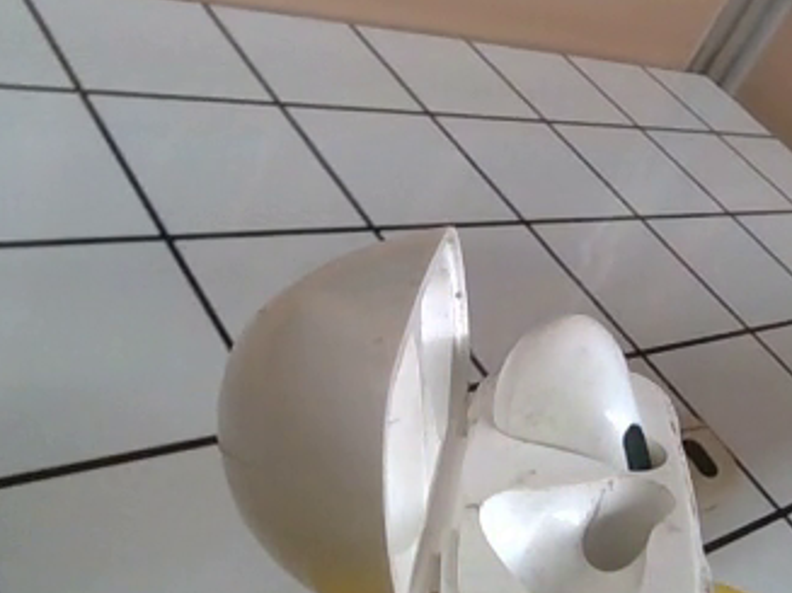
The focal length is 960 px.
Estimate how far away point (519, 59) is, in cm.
69.9
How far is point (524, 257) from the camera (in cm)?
48.7
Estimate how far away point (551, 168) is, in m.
0.584
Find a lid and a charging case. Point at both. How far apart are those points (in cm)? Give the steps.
Lid: pixel (349, 373), depth ≈ 6.8 cm
Charging case: pixel (398, 487), depth ≈ 6.7 cm
Difference across the image ≈ 0.9 cm
Depth difference = 6.8 − 6.7 = 0.1 cm
Distance = √(difference across the image² + depth difference²) = √(0.9² + 0.1²) = 0.9 cm
